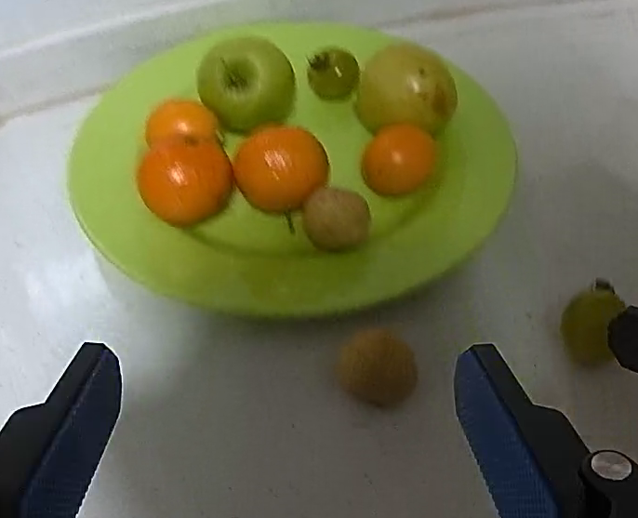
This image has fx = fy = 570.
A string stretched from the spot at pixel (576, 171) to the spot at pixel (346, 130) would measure 128mm.
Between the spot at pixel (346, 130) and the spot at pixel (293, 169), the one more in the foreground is the spot at pixel (293, 169).
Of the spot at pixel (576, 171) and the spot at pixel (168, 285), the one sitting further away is the spot at pixel (576, 171).
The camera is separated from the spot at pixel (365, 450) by 191mm.
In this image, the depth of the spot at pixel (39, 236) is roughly 253mm.
